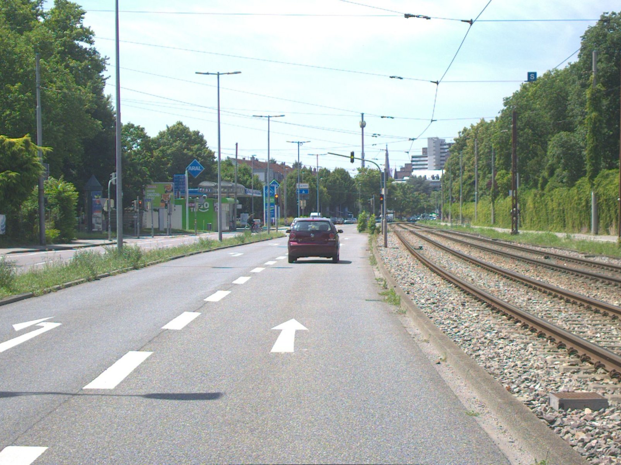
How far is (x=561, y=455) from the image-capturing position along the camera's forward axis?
762 centimetres

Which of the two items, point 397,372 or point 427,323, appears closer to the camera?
point 397,372

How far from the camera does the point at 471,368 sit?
39.7ft

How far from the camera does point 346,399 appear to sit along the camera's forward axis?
10.7m

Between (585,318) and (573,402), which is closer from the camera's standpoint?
(573,402)

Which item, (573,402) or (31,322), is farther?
(31,322)

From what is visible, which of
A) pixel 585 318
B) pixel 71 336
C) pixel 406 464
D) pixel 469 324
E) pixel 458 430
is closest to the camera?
pixel 406 464

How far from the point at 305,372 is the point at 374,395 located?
1.69m

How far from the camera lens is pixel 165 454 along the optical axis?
26.7ft

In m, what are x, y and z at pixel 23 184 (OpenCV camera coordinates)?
(-15.38, -2.58, 71.39)

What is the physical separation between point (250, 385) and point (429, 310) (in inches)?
339

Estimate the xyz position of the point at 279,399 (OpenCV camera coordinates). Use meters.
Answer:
(-0.25, 1.33, 10.64)

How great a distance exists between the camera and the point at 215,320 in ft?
63.1

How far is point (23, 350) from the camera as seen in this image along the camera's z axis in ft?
47.1

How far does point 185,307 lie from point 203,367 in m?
8.84

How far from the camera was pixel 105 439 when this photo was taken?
8823 mm

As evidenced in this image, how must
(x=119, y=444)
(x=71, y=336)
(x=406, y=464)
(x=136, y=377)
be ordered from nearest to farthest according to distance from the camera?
(x=406, y=464) → (x=119, y=444) → (x=136, y=377) → (x=71, y=336)

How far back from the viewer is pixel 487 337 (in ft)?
51.4

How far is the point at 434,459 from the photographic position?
318 inches

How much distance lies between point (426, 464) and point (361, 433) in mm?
1149

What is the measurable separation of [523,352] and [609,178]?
206 ft

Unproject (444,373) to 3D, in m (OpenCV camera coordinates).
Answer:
(1.27, 1.33, 12.65)

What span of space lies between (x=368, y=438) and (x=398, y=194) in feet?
171
